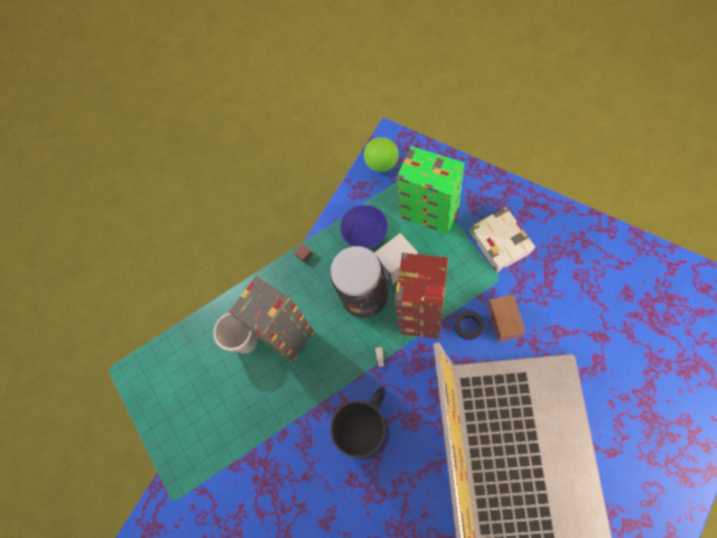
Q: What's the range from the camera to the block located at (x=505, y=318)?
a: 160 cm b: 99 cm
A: b
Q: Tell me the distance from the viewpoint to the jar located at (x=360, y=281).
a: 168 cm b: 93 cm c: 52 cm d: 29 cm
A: b
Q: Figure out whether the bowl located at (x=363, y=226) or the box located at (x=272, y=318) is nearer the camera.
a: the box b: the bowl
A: a
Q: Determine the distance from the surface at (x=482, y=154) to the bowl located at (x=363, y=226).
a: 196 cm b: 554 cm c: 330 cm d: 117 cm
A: d
